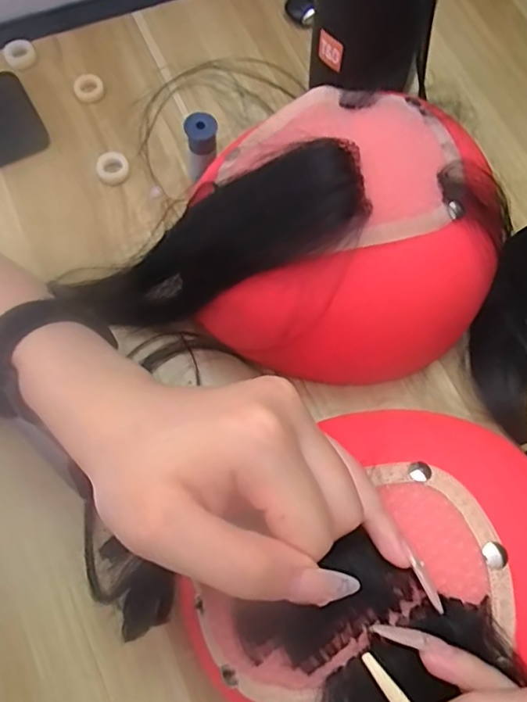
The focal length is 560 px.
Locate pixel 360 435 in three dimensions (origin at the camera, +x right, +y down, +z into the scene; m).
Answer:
(0.048, 0.042, 0.278)

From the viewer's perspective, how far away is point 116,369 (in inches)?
9.42

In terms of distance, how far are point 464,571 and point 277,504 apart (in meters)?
0.088

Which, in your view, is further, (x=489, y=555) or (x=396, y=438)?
(x=396, y=438)

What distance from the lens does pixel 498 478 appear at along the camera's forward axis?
0.270 metres

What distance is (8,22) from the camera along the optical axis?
457 mm

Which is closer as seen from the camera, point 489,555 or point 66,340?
point 489,555

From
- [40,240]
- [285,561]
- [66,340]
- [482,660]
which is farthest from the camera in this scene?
[40,240]

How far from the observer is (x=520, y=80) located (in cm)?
44.3

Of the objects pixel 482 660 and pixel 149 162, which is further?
pixel 149 162

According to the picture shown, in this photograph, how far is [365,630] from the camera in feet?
0.687

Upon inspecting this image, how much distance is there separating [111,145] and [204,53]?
113mm

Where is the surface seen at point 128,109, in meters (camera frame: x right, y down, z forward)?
(-0.105, -0.188, 0.434)

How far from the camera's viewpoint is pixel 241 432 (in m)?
0.177

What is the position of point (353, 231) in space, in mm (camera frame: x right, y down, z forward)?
(43, -58, 268)

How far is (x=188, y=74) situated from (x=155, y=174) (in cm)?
9.7

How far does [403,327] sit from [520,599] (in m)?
0.143

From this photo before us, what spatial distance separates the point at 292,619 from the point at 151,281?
0.196 metres

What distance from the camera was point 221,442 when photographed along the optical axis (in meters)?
0.178

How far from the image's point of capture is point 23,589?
0.326 m

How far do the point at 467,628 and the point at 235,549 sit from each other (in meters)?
0.096

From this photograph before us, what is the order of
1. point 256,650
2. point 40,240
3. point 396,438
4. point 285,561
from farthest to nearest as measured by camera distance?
point 40,240
point 396,438
point 256,650
point 285,561

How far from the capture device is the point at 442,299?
305mm
